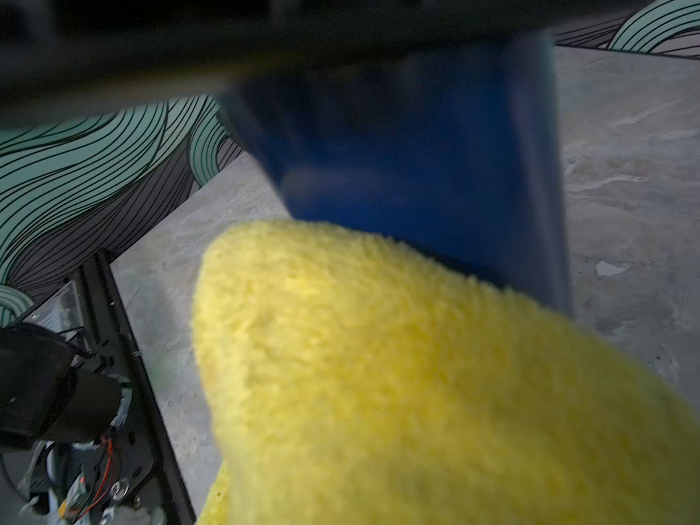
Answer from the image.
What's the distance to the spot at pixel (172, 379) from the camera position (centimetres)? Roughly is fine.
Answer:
I'd say 34 centimeters.
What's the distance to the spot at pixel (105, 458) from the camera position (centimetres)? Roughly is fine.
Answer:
I'd say 30 centimeters.
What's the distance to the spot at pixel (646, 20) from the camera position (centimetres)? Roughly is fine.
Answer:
I'd say 40 centimeters.
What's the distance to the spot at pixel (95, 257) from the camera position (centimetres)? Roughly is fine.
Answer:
I'd say 52 centimeters.
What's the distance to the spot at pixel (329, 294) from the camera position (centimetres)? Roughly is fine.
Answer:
I'd say 5 centimeters.
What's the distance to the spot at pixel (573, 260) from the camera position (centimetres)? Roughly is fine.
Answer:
I'd say 28 centimeters.
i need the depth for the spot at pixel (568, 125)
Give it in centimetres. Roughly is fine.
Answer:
Maybe 37 centimeters.
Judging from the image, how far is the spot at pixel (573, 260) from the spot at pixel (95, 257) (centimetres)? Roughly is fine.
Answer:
Close to 71 centimeters.
